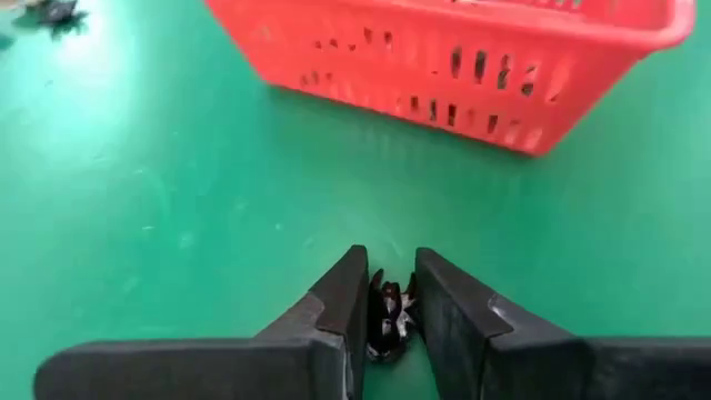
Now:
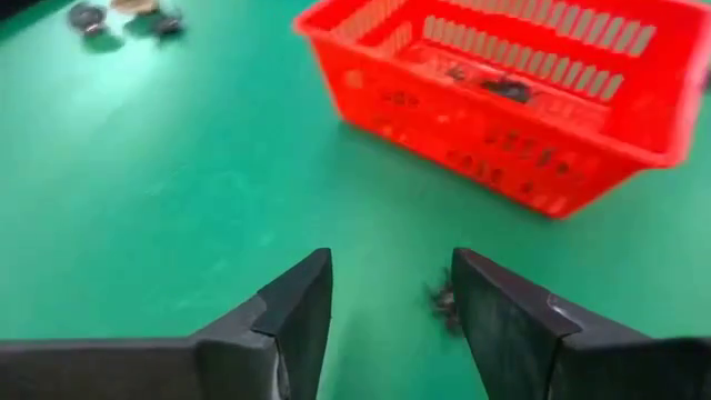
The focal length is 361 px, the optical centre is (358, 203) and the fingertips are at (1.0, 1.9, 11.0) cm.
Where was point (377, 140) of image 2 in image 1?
[309, 101]
